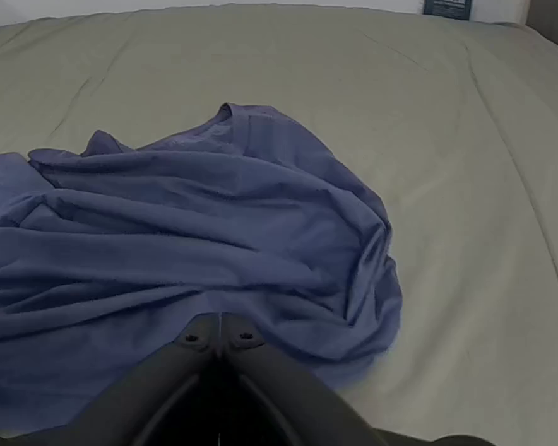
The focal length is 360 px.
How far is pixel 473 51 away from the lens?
0.65 meters

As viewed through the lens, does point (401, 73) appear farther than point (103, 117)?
Yes

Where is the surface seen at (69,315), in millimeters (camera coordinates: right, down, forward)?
(-145, 71, 221)

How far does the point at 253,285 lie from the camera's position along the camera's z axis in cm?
26.2

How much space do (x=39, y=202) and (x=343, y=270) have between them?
0.27 meters

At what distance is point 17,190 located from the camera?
32.6 centimetres

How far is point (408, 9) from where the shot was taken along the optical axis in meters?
0.97

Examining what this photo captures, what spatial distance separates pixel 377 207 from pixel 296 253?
96mm

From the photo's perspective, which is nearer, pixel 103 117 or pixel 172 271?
pixel 172 271

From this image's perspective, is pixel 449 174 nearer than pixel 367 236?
No

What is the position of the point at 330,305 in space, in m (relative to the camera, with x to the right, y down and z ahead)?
(0.038, 0.060, 0.257)

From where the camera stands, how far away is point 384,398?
229mm

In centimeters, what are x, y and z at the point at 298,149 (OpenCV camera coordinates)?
(2.2, -7.7, 37.5)

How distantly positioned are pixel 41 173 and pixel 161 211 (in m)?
0.18

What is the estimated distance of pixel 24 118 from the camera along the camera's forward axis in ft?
1.40

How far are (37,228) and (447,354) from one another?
34.9cm

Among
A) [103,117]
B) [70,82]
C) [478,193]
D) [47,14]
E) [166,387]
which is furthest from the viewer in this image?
[47,14]

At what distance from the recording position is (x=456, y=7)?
94.8cm

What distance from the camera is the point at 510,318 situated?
0.27 meters

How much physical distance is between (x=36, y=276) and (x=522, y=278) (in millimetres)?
422

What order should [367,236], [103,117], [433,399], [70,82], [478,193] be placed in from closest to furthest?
[433,399] < [367,236] < [478,193] < [103,117] < [70,82]

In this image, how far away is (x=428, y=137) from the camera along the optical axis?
426 millimetres
